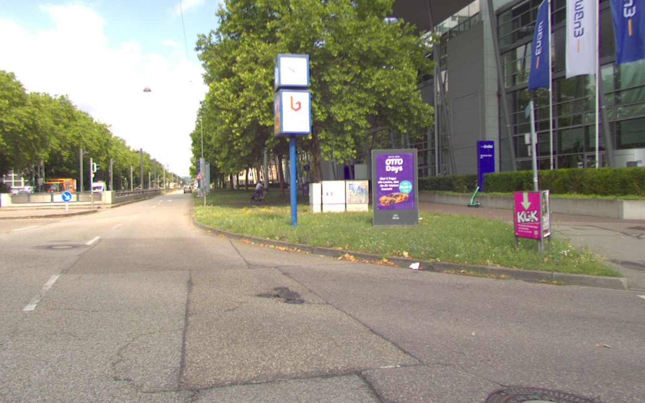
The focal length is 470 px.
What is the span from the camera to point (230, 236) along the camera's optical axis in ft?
53.4

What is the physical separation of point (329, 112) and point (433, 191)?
12.3 feet

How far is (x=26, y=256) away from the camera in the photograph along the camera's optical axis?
33.9ft

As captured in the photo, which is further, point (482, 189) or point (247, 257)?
point (482, 189)

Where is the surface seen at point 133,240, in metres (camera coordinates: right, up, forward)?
(-5.97, -1.21, 14.68)

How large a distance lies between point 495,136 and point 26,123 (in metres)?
46.4

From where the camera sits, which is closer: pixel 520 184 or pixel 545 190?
pixel 545 190

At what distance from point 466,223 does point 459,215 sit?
0.99ft

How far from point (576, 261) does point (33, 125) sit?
52.2 m

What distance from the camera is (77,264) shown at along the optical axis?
30.3 feet

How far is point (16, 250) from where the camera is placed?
11.6 metres

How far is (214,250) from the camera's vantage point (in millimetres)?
12135

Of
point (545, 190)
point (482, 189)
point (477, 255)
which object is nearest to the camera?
point (477, 255)

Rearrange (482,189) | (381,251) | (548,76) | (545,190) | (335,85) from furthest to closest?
1. (548,76)
2. (482,189)
3. (545,190)
4. (335,85)
5. (381,251)

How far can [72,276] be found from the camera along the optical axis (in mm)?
7805

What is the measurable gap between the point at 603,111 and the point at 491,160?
9720 millimetres

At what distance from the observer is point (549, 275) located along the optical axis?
810 centimetres

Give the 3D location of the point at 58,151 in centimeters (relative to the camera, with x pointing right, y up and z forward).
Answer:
(-4327, 798, 7490)

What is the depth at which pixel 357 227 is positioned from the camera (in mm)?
15279

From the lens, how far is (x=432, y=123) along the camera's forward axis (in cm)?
2572

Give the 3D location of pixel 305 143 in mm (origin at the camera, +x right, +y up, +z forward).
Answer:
(-1036, 3471, 29035)

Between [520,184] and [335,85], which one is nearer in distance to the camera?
[335,85]

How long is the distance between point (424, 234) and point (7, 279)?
33.8 ft
